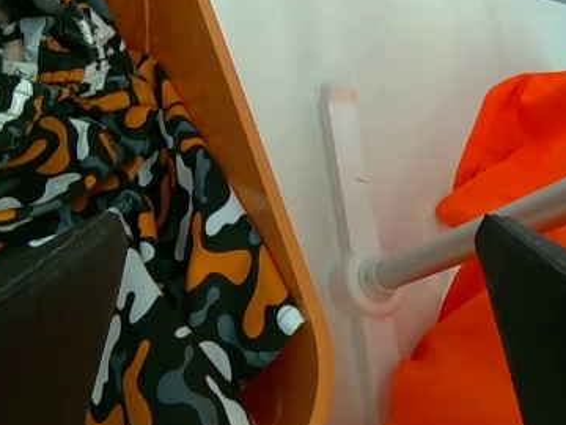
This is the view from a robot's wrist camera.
**Question:** depth from camera for the spot at (423, 414)
Round it.
**Answer:** Its depth is about 43 centimetres.

**Question:** Estimate how far from the lens the spot at (510, 323) is. Round it.
**Answer:** 13 centimetres or so.

**Question:** Camera distance of the spot at (76, 18)? Round it.
**Answer:** I'd estimate 34 centimetres.

